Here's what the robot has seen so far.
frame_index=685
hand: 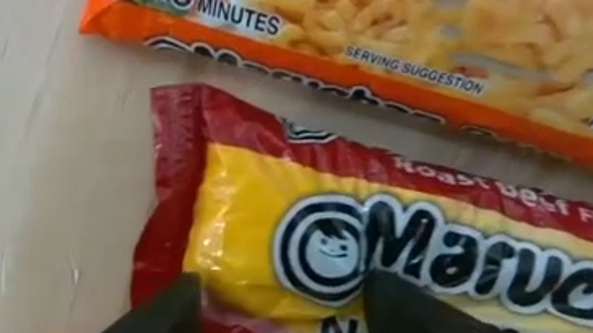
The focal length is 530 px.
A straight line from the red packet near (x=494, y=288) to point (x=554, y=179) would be 4.1 cm long.
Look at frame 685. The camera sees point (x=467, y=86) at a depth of 10.4 cm.
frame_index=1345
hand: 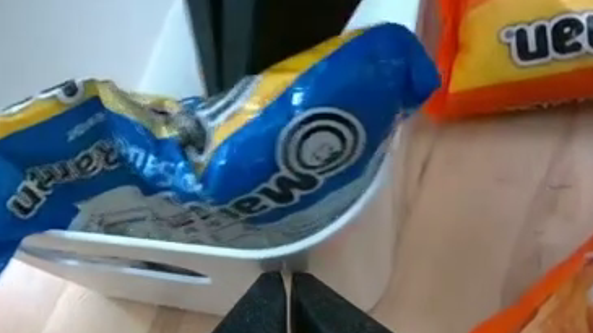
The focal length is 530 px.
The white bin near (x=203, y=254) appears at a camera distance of 10.0 cm.
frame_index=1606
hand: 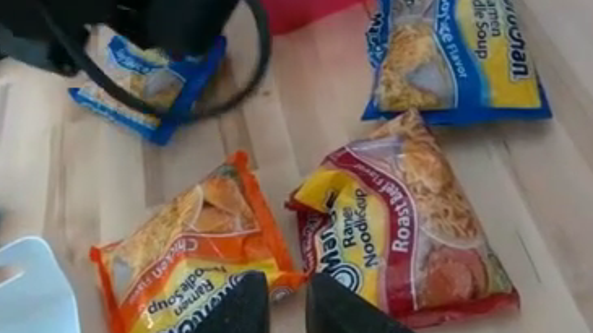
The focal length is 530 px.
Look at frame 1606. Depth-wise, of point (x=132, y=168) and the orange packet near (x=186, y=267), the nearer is the orange packet near (x=186, y=267).
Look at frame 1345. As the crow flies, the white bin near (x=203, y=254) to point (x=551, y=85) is 13.5 cm.
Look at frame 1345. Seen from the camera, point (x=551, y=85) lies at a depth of 18.1 cm.
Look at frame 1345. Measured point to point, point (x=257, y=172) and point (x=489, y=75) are 11.9 cm apart.
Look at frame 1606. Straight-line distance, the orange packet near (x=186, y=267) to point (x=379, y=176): 14.2 cm.
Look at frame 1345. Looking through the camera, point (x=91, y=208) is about 11.5 cm away.
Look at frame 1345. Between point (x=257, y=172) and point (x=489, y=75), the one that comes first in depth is point (x=257, y=172).
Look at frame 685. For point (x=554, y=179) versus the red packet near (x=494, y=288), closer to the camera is the red packet near (x=494, y=288).
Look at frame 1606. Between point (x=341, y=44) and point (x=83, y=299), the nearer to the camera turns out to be point (x=83, y=299).
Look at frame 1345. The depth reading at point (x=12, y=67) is 17.3 cm.
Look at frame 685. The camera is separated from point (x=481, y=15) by 9.5 cm.
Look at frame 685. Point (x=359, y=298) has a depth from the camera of 10.2 cm.
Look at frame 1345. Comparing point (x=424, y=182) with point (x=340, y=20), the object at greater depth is point (x=424, y=182).
